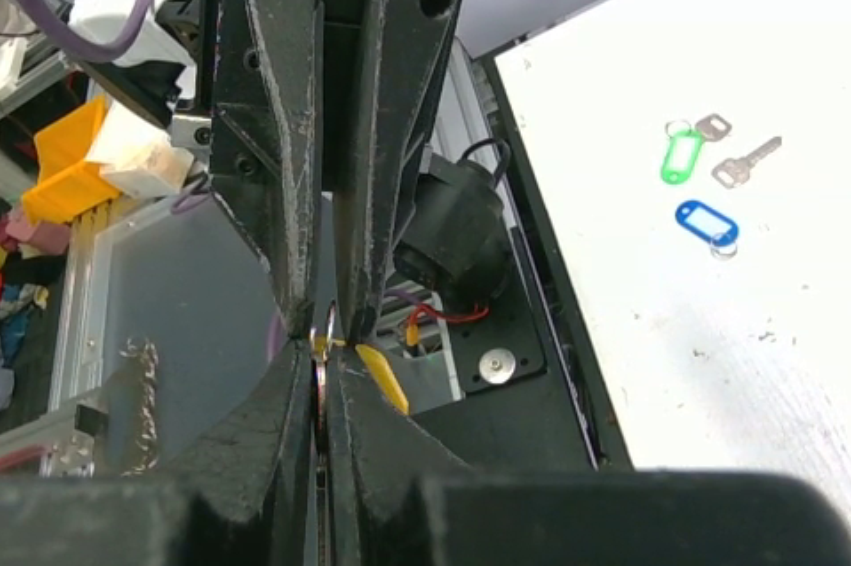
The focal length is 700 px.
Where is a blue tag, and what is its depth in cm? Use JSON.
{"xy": [709, 220], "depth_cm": 51.6}
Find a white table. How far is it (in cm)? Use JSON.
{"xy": [763, 307], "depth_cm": 47.0}
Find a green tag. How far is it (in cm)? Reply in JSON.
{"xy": [681, 157], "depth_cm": 55.1}
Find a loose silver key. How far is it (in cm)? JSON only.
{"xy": [748, 164], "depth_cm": 51.9}
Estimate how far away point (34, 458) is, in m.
0.799
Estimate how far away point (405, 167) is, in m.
0.170
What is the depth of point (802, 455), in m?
0.421
